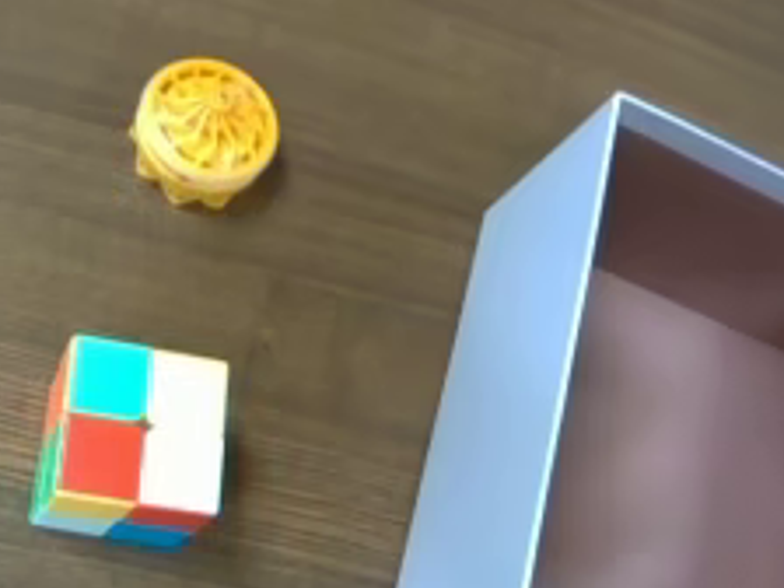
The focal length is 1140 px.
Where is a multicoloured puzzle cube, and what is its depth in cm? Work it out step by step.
Pixel: (134, 411)
Edges: (119, 541), (150, 351)
Apparent size = √((150 − 119)² + (541 − 351)²) = 193 px
Real size ≈ 6.1 cm
Distance from the camera = focal length × real size / apparent size = 1140 × 6.1 / 193 = 36.0 cm
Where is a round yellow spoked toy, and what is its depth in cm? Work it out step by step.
Pixel: (204, 131)
Edges: (149, 81), (251, 182)
Apparent size = √((251 − 149)² + (182 − 81)²) = 144 px
Real size ≈ 5.2 cm
Distance from the camera = focal length × real size / apparent size = 1140 × 5.2 / 144 = 41.2 cm
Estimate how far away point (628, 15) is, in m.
0.519
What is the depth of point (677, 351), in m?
0.467
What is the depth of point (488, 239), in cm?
44.6
